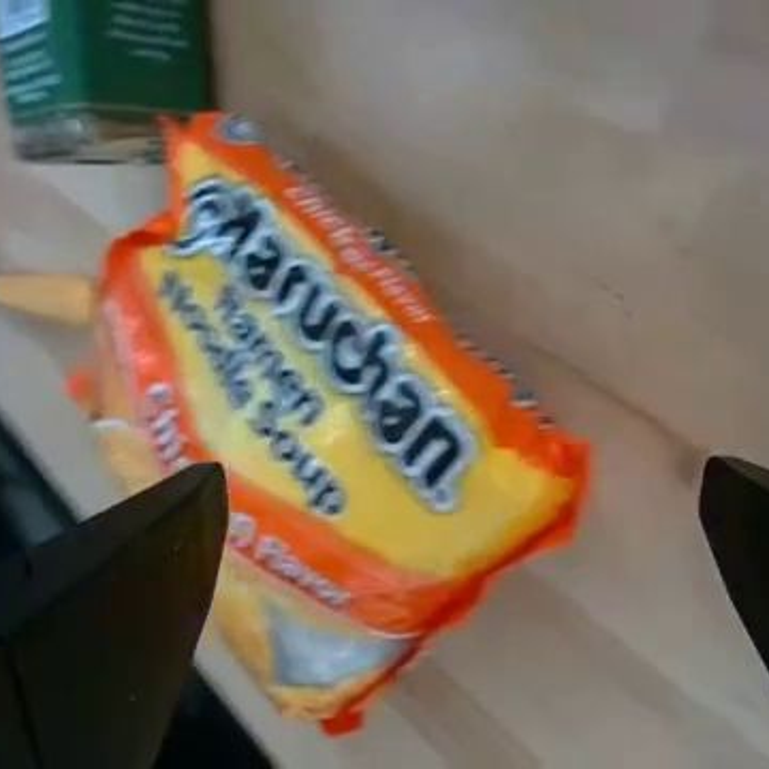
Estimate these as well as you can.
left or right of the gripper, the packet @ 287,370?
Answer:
Left.
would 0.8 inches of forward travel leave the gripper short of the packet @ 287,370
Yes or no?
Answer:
Yes.
